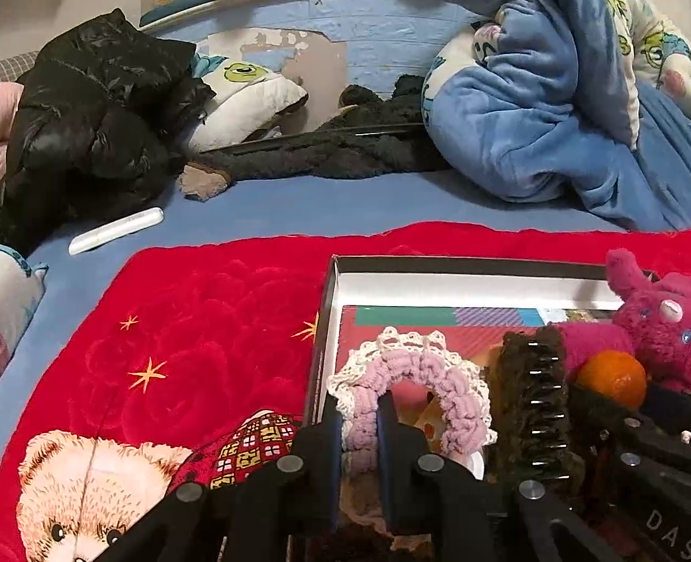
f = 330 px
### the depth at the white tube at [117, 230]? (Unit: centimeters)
about 41.3 centimeters

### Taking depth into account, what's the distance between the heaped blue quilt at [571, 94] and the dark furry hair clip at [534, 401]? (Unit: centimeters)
about 54.0 centimeters

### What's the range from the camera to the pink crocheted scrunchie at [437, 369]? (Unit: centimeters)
about 11.6 centimeters

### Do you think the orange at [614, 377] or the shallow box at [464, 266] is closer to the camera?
the orange

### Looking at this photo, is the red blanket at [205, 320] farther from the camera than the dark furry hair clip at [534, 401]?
yes

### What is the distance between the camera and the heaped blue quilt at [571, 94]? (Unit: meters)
about 0.381 meters

